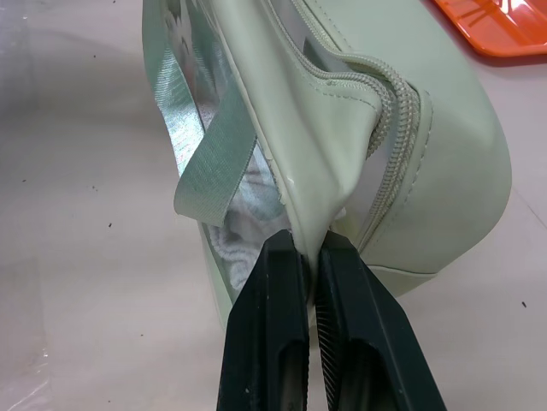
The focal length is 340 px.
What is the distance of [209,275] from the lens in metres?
0.218

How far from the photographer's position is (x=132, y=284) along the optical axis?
210 millimetres

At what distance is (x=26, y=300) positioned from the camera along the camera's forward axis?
199 millimetres

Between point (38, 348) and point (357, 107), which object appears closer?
point (357, 107)

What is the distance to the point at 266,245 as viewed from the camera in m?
0.082

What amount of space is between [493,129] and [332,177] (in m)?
0.058

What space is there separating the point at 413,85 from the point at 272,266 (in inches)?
2.34

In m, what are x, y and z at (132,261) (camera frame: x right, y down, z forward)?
(-0.088, 0.036, 0.217)

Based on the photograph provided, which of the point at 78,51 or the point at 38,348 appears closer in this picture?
the point at 38,348

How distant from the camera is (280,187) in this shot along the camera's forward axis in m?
0.077

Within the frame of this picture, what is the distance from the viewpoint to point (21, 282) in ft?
0.668

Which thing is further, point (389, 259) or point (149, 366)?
point (149, 366)

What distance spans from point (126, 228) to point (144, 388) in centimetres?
10.0

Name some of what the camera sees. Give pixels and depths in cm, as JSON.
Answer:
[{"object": "fabric", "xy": [312, 225], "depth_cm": 7.7}]

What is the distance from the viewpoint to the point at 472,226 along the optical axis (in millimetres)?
113

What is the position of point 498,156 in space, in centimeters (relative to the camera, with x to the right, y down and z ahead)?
(7.0, -1.5, 10.2)

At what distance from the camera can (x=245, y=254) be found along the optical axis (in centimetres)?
18.6

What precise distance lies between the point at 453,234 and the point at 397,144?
48 mm
